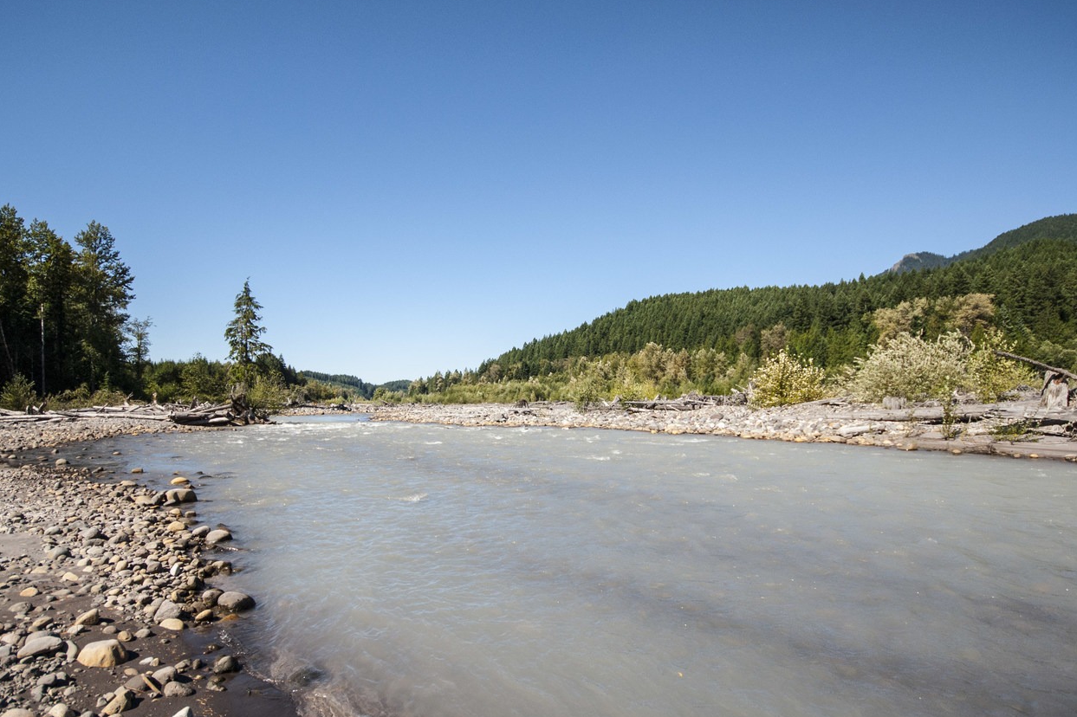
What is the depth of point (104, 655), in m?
3.863
